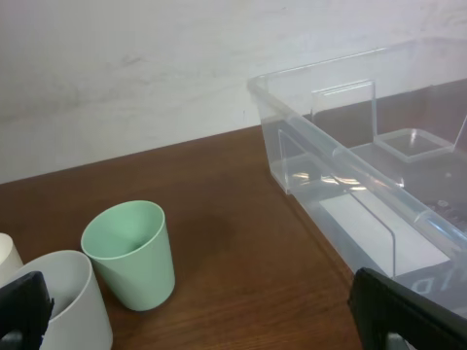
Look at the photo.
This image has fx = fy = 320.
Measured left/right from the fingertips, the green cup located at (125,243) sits 0.080 meters to the left.
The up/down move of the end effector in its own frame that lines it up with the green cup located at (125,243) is 0.134 meters down.
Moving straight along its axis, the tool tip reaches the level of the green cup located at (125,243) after 0.191 meters.
